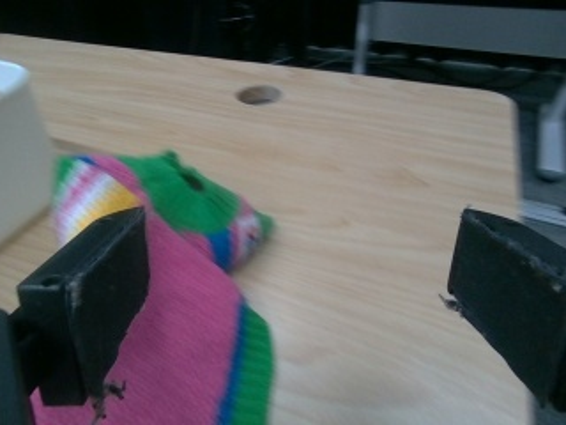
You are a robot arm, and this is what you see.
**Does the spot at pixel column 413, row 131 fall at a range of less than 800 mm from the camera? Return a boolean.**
true

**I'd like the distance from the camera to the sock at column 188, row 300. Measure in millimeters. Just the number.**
184

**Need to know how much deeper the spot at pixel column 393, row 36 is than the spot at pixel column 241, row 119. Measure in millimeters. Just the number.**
1234

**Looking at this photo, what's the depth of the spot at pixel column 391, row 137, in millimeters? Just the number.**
355

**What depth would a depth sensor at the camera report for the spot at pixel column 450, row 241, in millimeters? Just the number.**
257

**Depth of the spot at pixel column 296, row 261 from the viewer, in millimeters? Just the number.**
246

